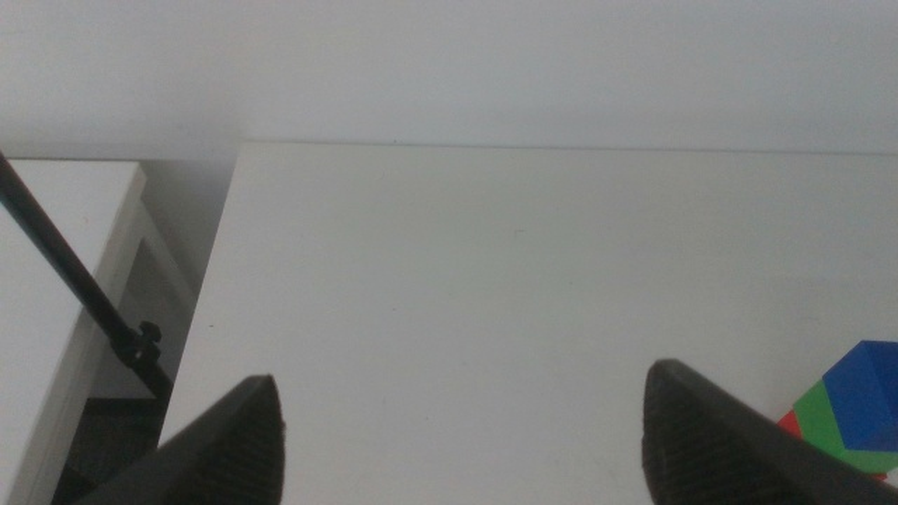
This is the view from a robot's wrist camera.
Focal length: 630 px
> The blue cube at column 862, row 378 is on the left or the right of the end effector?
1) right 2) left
1)
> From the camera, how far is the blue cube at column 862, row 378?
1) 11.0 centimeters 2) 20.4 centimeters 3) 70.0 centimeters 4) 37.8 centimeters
4)
